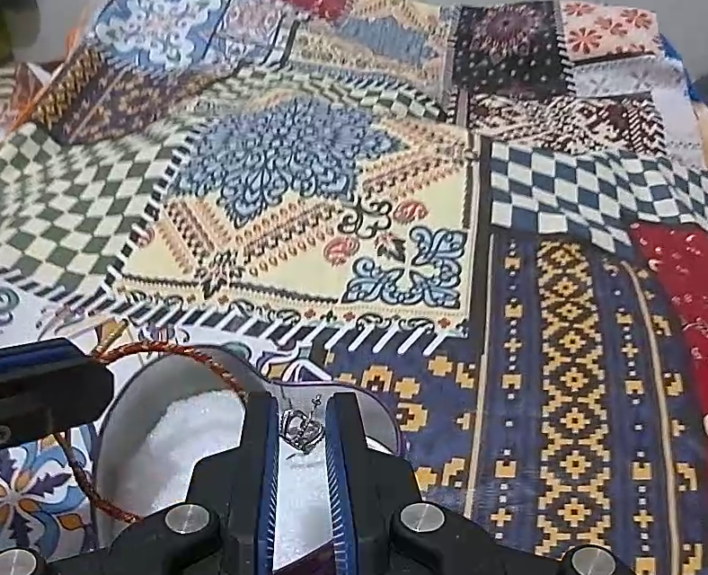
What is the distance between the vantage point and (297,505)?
0.511 ft

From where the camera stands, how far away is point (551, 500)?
168mm

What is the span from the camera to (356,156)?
300 mm

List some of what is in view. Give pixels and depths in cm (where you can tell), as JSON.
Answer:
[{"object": "patchwork bedspread", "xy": [570, 346], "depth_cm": 21.2}, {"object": "small silver crown ring", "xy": [301, 431]}]

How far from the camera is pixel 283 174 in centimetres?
29.3

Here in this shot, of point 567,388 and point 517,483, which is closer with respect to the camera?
point 517,483

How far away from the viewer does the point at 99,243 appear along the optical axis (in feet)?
0.937

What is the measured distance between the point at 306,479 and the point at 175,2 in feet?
1.858

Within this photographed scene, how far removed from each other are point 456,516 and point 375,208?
20.5 cm

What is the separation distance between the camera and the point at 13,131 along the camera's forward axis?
40.9cm

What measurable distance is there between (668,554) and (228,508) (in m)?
0.147

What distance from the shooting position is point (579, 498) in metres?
0.167

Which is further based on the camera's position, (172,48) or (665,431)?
(172,48)

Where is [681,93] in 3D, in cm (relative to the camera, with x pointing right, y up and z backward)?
(36.2, 20.4, -50.3)

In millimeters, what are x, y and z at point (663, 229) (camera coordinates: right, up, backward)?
(188, 33, -297)

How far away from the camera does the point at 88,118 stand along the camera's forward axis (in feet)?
1.505

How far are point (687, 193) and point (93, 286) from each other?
382mm

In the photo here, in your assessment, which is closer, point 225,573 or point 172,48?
point 225,573
